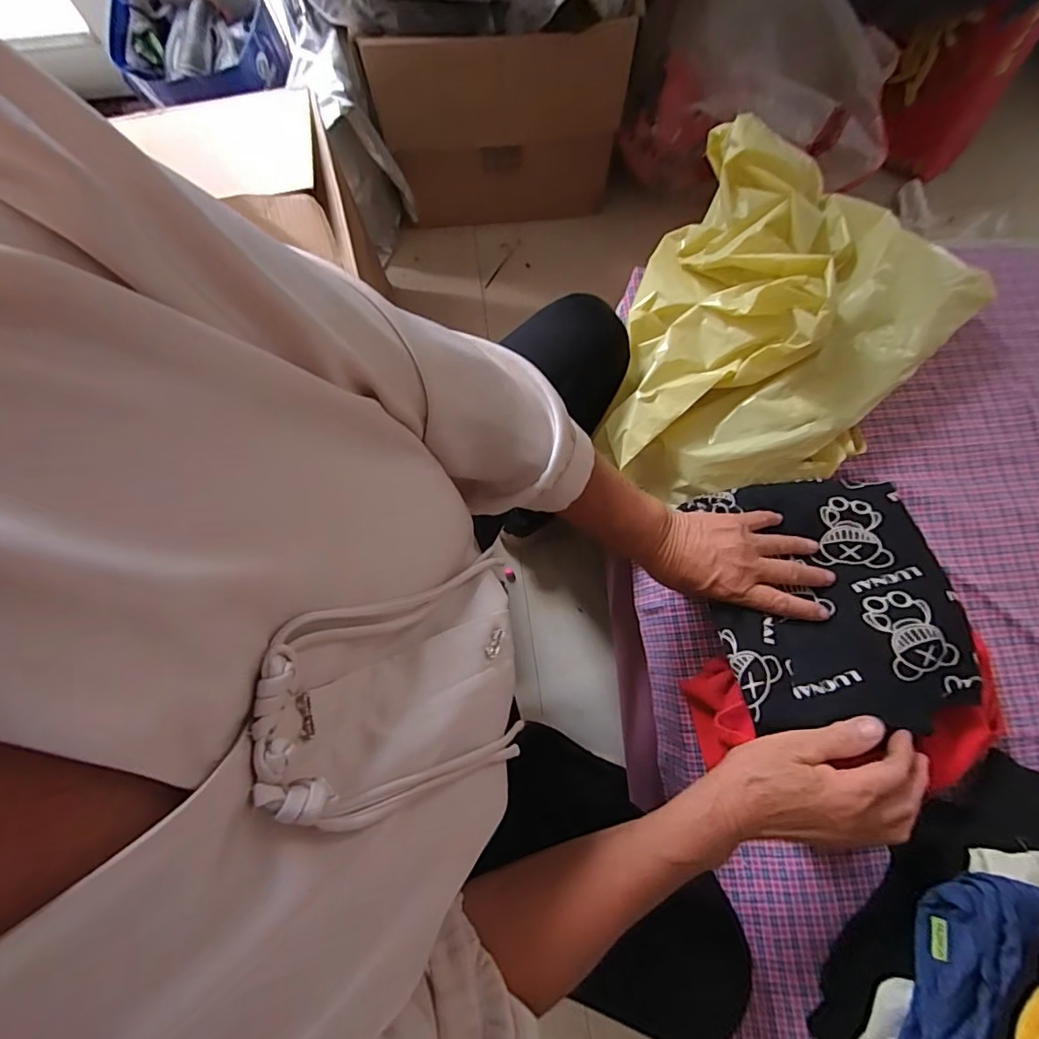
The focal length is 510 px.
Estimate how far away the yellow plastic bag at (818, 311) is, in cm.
50.8
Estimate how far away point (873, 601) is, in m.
0.418
